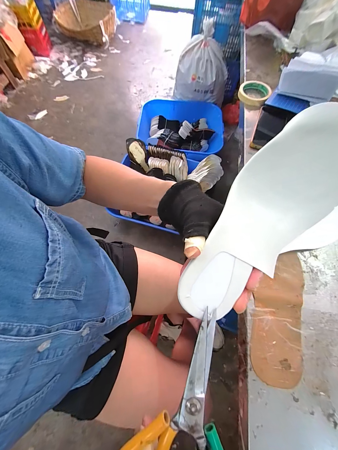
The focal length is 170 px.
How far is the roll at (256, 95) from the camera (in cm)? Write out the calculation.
Edges: (237, 93), (271, 93)
True size: about 10.2 cm
Size in pixels = 271 - 237 = 34 px
Depth = focal length * true size / size in pixels = 170 * 10.2 / 34 = 51.0 cm
